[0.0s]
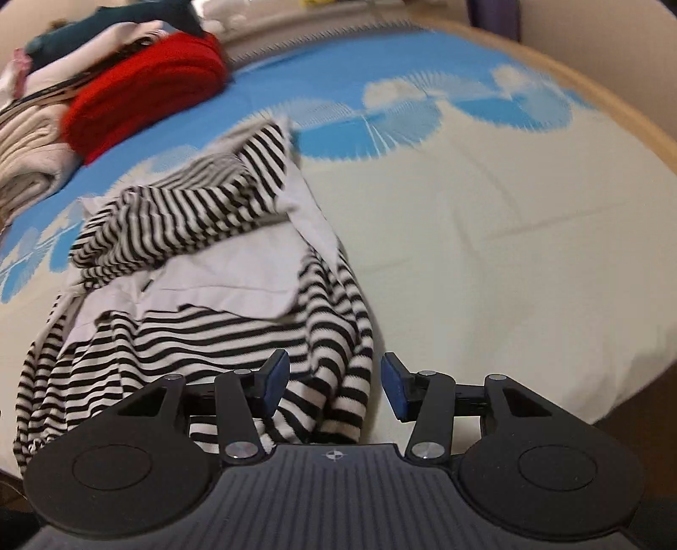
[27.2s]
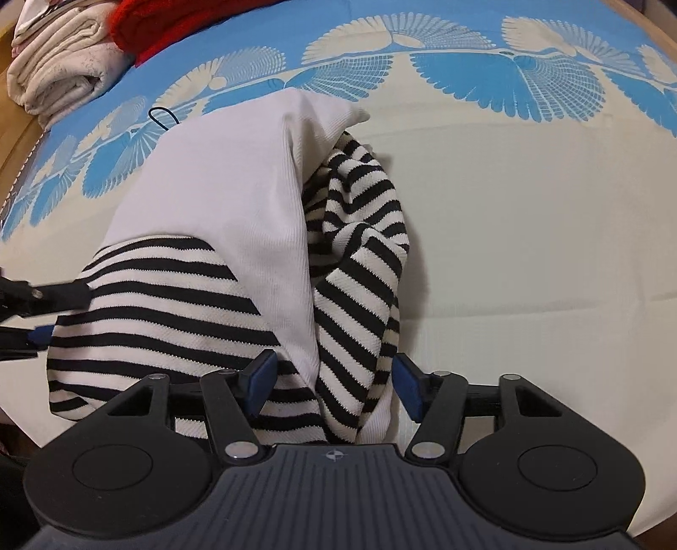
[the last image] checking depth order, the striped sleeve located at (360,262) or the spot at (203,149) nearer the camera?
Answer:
striped sleeve located at (360,262)
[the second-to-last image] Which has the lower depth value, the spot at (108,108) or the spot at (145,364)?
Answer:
spot at (145,364)
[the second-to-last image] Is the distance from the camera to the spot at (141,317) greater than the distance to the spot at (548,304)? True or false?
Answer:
True
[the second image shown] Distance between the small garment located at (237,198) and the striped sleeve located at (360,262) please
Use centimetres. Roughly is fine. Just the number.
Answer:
7
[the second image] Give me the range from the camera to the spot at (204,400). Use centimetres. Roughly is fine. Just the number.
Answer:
7
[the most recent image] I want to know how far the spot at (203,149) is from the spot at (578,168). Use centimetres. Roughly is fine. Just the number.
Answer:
30
